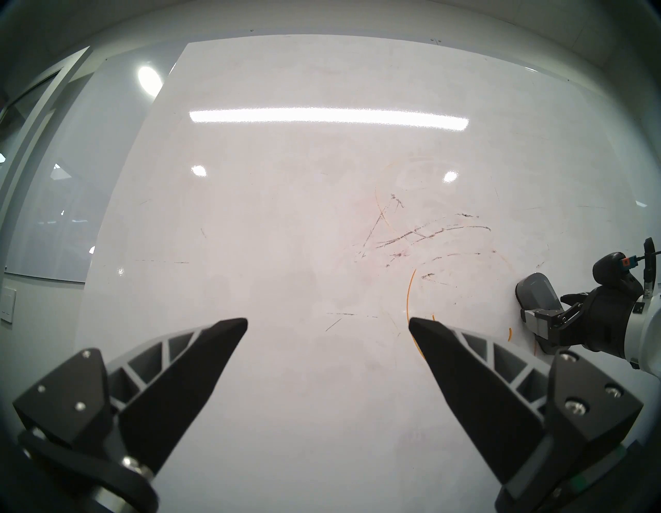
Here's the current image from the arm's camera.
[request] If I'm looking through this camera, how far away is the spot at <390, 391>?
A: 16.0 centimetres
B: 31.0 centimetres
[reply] B
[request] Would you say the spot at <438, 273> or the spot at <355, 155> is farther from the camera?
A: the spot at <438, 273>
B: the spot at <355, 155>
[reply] B
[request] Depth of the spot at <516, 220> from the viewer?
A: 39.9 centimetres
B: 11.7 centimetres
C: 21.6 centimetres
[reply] A
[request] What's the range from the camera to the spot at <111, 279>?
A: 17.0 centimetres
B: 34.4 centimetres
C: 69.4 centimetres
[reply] B
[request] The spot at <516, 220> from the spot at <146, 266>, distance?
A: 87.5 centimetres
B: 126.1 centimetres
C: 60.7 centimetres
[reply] C
